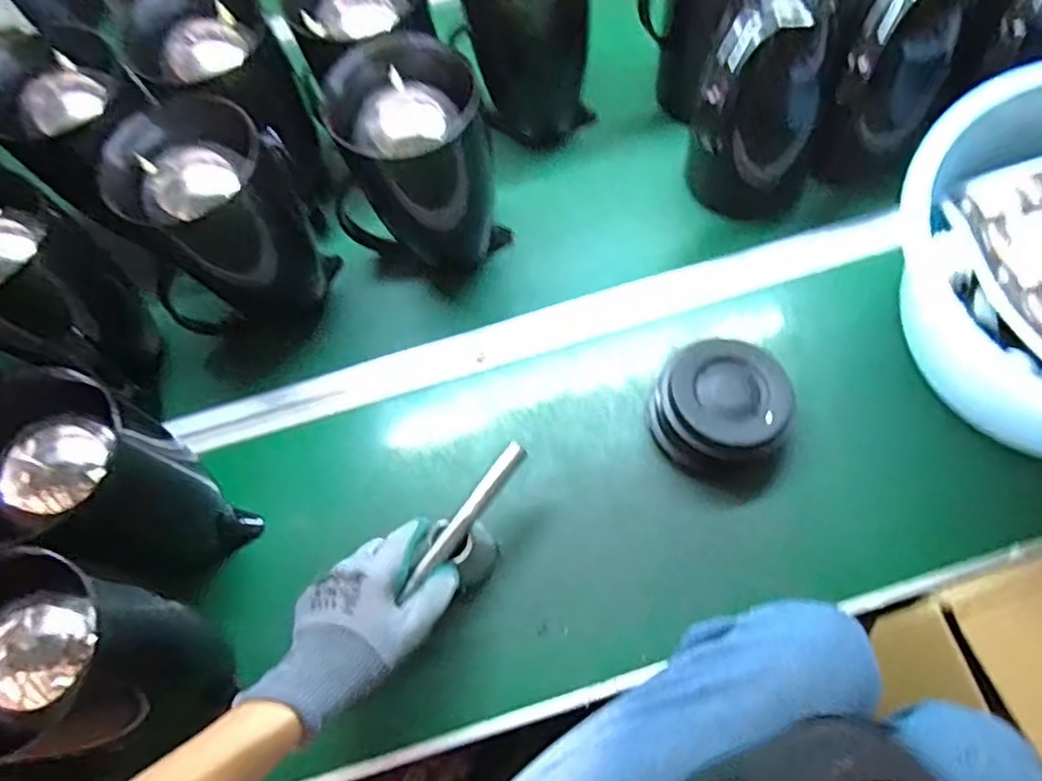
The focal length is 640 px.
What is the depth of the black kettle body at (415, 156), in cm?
61.0
